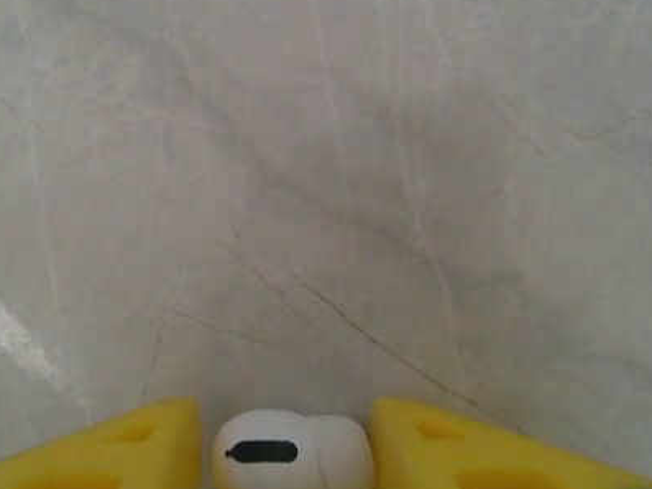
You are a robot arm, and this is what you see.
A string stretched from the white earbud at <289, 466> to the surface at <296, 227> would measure 0.033 m.
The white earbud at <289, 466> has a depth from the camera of 0.087 m.
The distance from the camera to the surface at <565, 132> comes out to 0.089 m.
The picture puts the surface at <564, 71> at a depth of 0.088 m.
